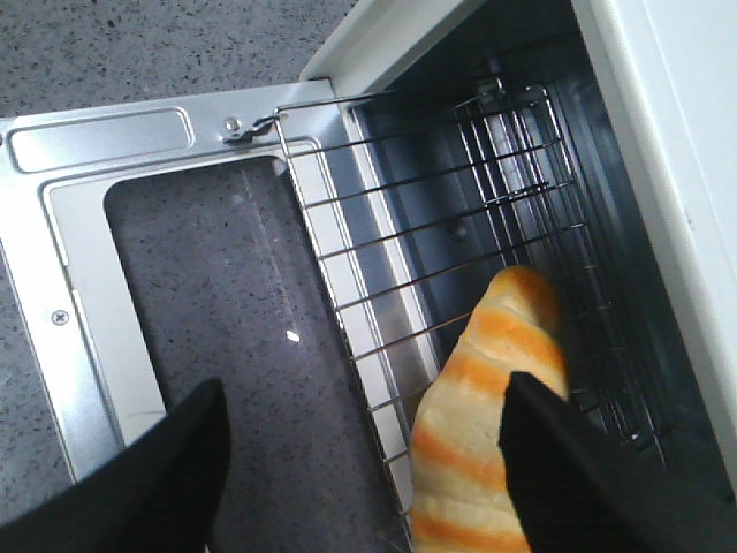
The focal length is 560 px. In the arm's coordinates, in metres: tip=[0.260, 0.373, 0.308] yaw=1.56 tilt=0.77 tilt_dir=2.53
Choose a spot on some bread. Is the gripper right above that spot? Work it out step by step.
Bread: pixel (462, 512)
Going straight down, the gripper lands at: (208, 419)
Gap right in the picture ≈ 0.082 m
Gap up in the picture ≈ -0.037 m
Picture right, in the arm's axes = (cos(yaw), sin(yaw)) = (cos(1.56), sin(1.56)) = (0.011, 1.000)
Picture up, in the arm's axes = (-sin(yaw), cos(yaw)) = (-1.000, 0.011)
Move = gap right × picture right + gap up × picture up = 0.082 × (0.011, 1.000) + (-0.037) × (-1.000, 0.011) = (0.038, 0.082) m
Goal = tip + move = (0.260, 0.373) + (0.038, 0.082) = (0.298, 0.455) m
Distance to move = √(0.038² + 0.082²) = 0.090 m
Lined up (within 0.02 m)? 0.090 ≥ 0.02, so no
